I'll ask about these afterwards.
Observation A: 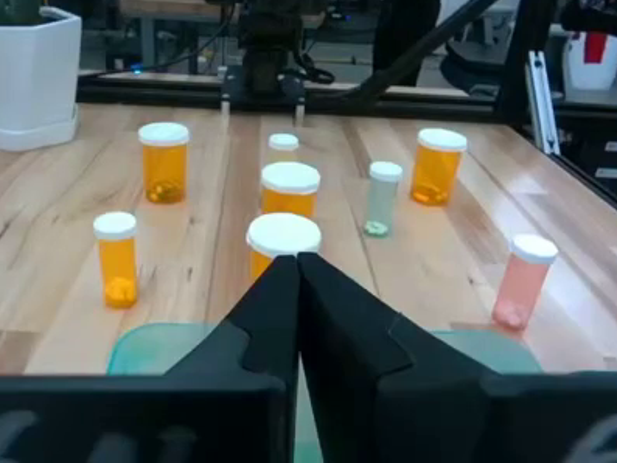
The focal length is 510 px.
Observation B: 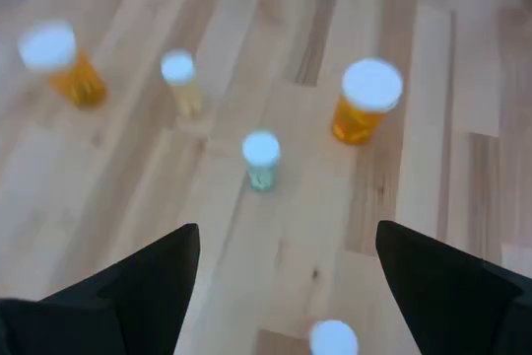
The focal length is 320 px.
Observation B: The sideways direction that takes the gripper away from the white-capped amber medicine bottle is left.
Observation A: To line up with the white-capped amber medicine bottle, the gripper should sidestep left.
